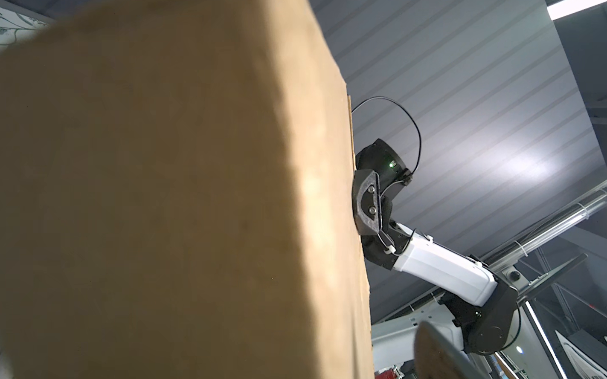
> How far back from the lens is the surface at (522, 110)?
74.1 cm.
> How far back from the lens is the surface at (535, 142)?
76.3 cm.
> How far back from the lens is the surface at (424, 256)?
45.0 cm.
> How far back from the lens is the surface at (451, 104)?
72.5 cm.
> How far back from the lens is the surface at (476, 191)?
79.0 cm.
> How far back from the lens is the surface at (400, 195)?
78.1 cm.
